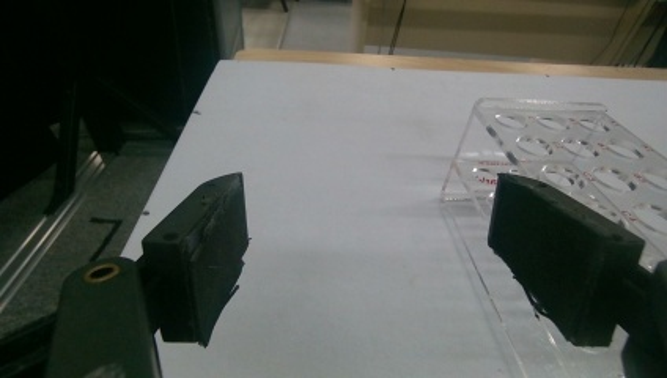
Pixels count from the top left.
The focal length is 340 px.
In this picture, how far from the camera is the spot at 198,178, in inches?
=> about 9 inches
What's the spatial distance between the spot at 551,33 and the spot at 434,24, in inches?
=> about 20 inches
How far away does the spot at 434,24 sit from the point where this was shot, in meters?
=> about 1.44 meters
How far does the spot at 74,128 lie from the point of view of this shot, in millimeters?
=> about 1111 millimeters
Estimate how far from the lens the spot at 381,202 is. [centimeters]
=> about 23 centimeters
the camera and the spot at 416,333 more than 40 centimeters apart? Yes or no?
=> no
